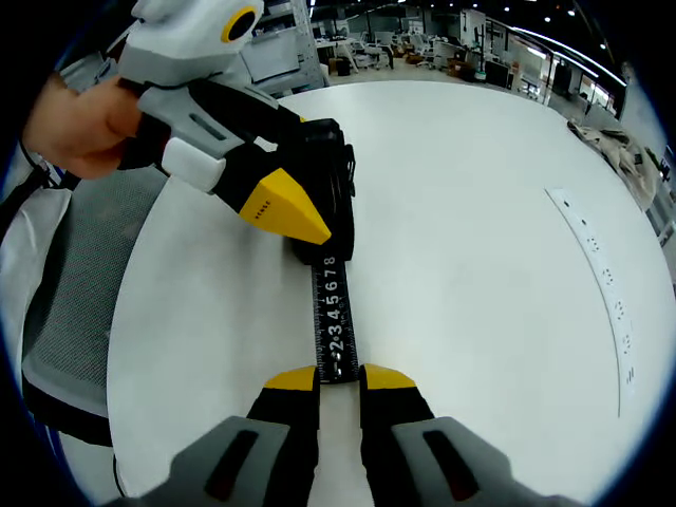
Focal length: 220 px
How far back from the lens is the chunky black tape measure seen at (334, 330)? I'd say 12.2cm.
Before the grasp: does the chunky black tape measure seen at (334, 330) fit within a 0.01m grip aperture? No.
